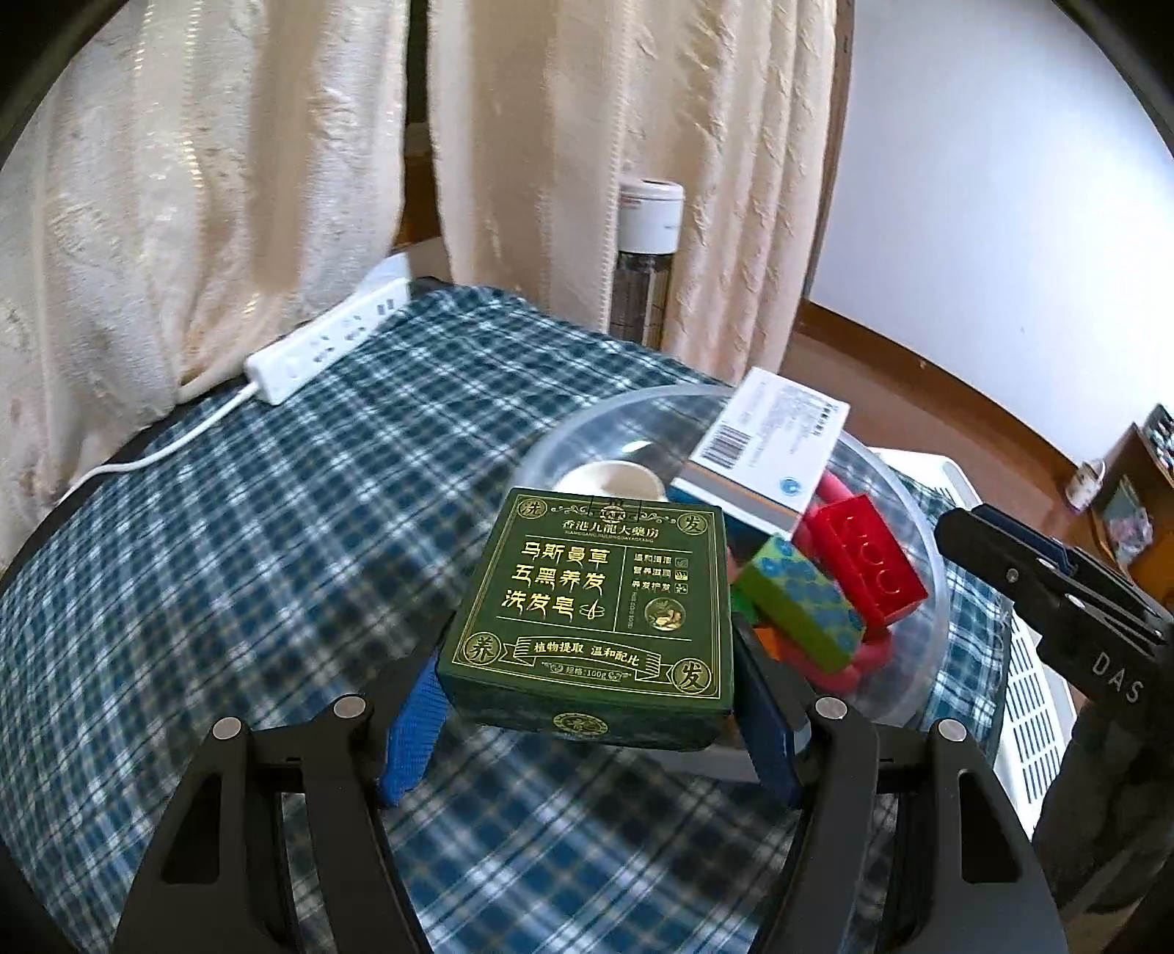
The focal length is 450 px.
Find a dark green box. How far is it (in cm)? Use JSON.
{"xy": [595, 610], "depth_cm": 10.3}
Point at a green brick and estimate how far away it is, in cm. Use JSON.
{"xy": [800, 613], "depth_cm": 15.6}
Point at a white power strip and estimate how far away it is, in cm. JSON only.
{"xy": [331, 342], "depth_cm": 34.3}
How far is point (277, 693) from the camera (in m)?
0.158
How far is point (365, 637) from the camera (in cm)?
18.4
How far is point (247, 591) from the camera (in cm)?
19.2
